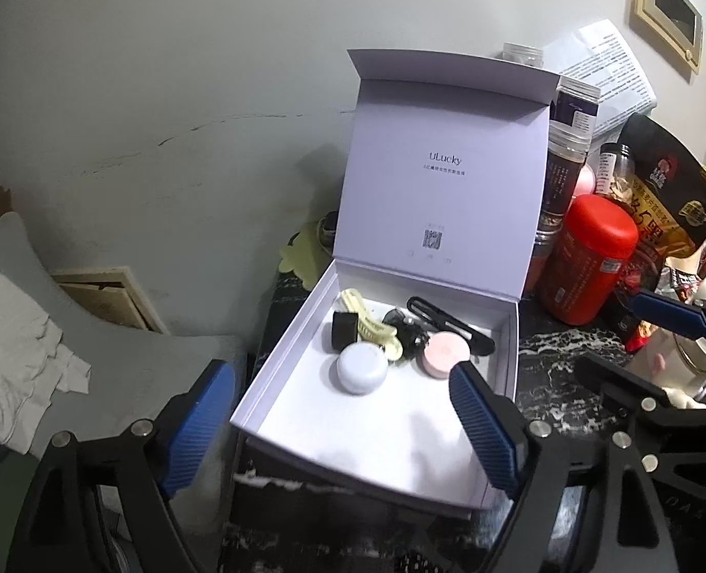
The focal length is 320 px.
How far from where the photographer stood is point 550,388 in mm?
301

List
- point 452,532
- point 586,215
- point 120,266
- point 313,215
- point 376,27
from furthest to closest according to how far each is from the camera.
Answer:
point 120,266, point 313,215, point 376,27, point 586,215, point 452,532

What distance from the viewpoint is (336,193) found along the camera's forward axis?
0.50 meters

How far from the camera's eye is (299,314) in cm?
32.5

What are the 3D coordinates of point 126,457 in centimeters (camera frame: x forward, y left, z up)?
(5.5, 5.6, -4.4)

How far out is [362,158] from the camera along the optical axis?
34.4 cm

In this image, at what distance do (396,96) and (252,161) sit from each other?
26.0 centimetres

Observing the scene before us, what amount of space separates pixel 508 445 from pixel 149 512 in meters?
0.09

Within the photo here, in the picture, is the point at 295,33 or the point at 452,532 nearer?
the point at 452,532

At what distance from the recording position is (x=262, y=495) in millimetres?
240

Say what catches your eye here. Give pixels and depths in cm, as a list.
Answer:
- white gift box [281, 382]: 31.5 cm
- yellow hair clip [371, 325]: 35.2 cm
- pale blue round case [361, 369]: 29.8 cm
- pink round case [446, 354]: 31.9 cm
- long black clip [448, 323]: 35.2 cm
- red canister [587, 258]: 29.1 cm

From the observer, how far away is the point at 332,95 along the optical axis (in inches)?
15.37

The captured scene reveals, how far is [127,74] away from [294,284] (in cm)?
46.4

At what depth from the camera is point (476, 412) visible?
91 millimetres

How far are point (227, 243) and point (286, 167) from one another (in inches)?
8.15

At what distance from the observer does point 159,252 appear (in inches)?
23.47

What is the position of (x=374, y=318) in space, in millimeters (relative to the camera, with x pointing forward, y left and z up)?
(385, -26, -39)

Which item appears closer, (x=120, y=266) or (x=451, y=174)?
(x=451, y=174)
